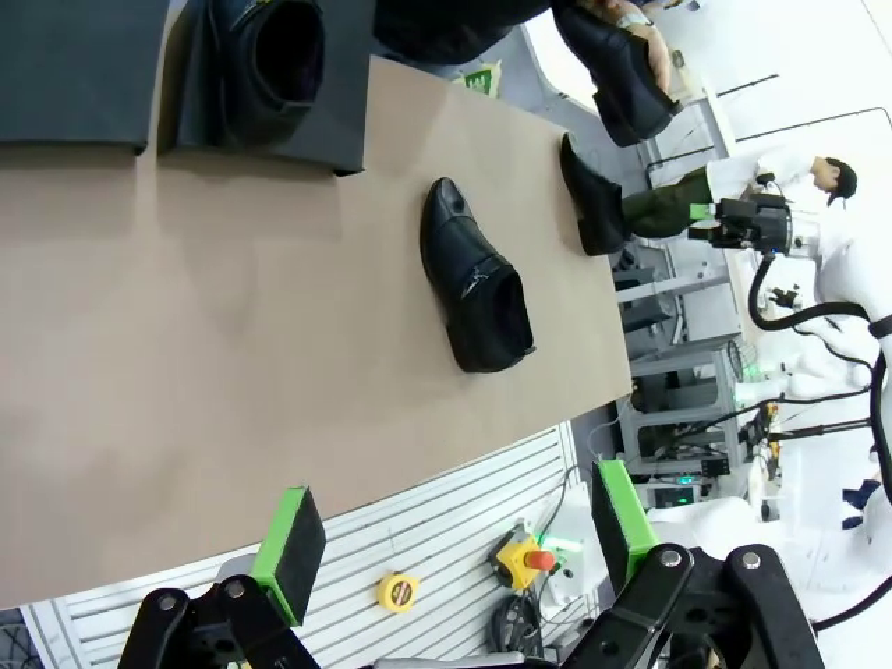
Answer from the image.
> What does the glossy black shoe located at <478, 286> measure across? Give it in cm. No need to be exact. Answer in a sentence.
The glossy black shoe located at <478, 286> is approximately 10 centimeters in width.
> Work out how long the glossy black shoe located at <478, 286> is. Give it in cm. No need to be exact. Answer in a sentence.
The object referred to as the glossy black shoe located at <478, 286> is roughly 27 centimeters long.
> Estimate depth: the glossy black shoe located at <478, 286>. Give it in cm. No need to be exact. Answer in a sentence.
Along the camera's viewing axis, the glossy black shoe located at <478, 286> is 62 centimeters out.
